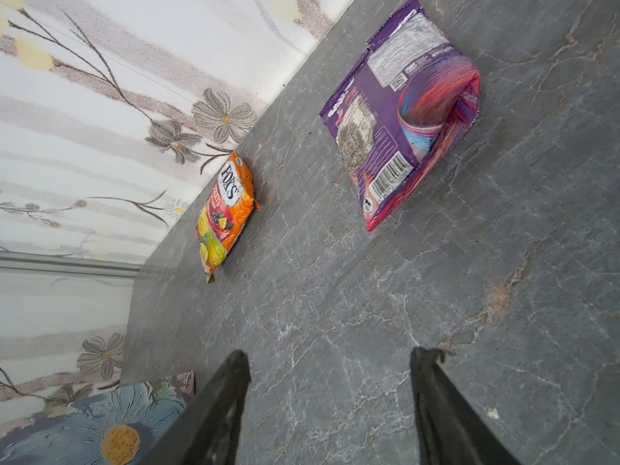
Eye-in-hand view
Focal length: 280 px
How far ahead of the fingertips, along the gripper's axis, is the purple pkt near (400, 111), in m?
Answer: 0.150
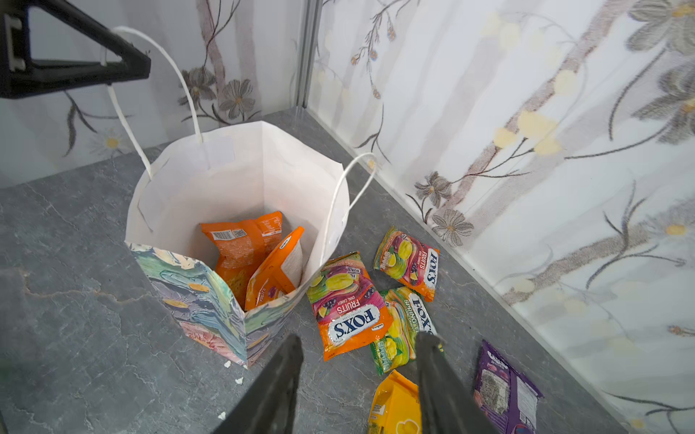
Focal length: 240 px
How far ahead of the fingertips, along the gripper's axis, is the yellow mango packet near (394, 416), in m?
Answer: 0.128
